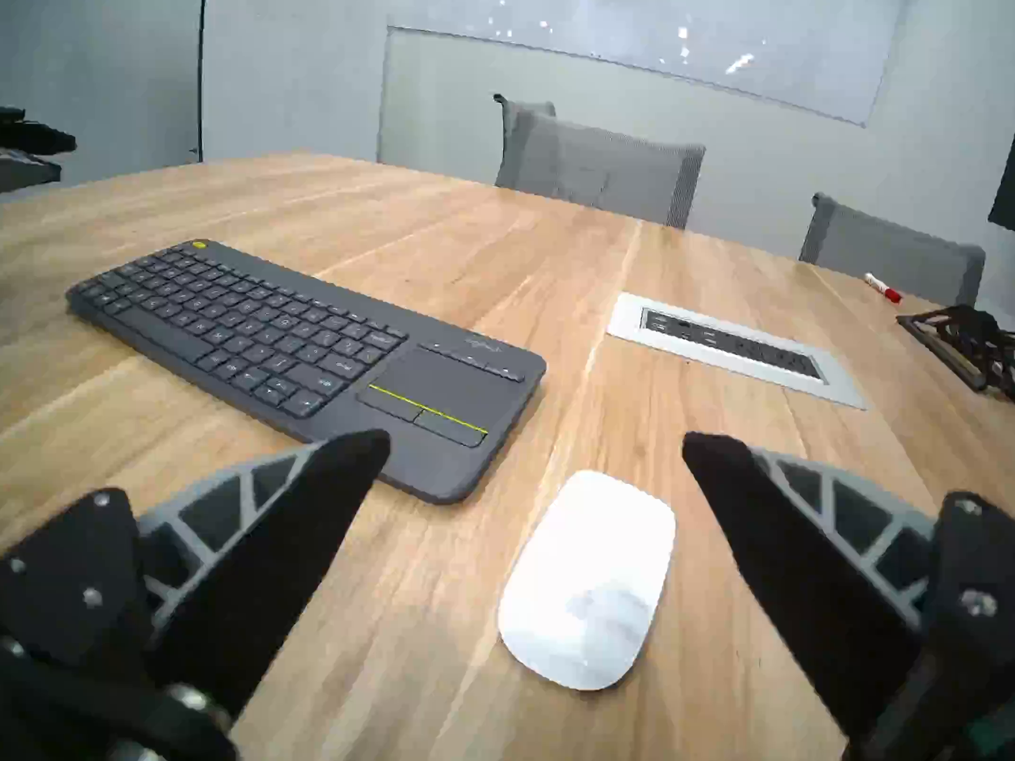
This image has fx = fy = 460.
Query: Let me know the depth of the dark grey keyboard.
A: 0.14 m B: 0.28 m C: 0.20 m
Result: B: 0.28 m
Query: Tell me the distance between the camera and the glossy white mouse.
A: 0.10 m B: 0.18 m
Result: B: 0.18 m
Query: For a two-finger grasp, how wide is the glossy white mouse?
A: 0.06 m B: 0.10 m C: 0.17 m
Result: A: 0.06 m
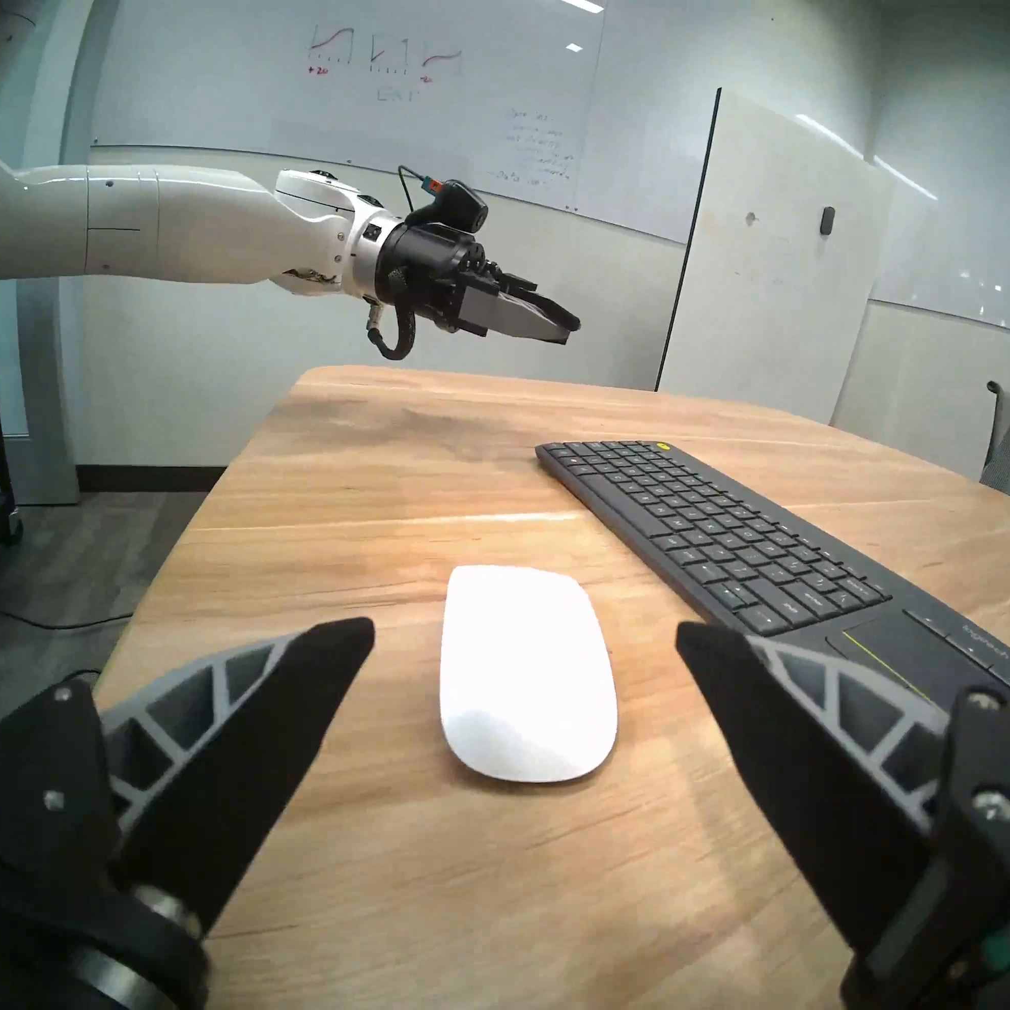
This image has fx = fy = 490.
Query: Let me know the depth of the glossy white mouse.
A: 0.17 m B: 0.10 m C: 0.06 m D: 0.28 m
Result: A: 0.17 m
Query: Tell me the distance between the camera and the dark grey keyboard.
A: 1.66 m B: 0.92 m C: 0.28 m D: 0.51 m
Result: C: 0.28 m
